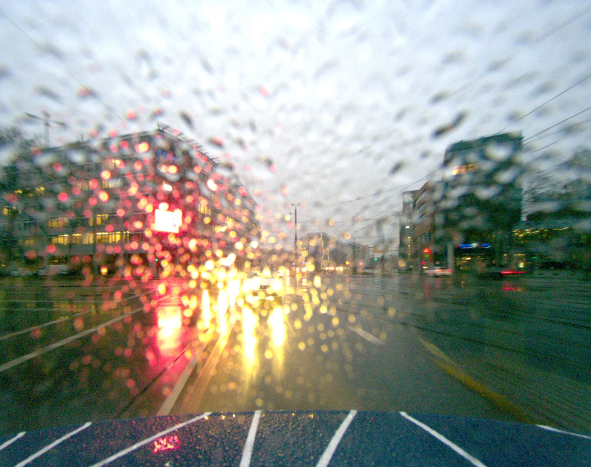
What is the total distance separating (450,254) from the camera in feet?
237

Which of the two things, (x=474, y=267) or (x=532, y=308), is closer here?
(x=532, y=308)

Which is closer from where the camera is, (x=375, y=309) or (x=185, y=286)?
(x=375, y=309)

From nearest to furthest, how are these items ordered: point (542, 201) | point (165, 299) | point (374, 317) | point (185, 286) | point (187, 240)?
point (374, 317) → point (165, 299) → point (185, 286) → point (542, 201) → point (187, 240)

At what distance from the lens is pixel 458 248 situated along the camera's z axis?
243 feet

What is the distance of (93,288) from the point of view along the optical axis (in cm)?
1831

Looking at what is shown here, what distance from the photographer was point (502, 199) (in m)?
49.9

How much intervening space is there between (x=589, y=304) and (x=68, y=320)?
1967cm

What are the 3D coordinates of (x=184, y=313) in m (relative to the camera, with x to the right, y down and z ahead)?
(-3.99, 2.85, 9.35)

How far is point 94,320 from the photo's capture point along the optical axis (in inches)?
321

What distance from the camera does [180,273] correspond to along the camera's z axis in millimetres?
47866

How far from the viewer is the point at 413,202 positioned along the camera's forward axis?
962 inches

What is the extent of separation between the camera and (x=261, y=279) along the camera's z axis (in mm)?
13850

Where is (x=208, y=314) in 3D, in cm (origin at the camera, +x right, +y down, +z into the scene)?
(-303, 279, 916)

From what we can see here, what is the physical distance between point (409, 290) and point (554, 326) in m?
9.88

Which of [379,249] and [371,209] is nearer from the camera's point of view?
[371,209]

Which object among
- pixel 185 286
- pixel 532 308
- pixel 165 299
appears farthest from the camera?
pixel 185 286

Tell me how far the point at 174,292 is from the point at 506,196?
53544mm

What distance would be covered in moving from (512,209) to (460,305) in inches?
1699

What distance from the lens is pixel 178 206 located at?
48098 mm

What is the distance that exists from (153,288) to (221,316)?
42.4 feet

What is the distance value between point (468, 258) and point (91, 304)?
259ft

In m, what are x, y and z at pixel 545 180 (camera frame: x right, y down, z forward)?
(35.09, -6.98, 47.03)
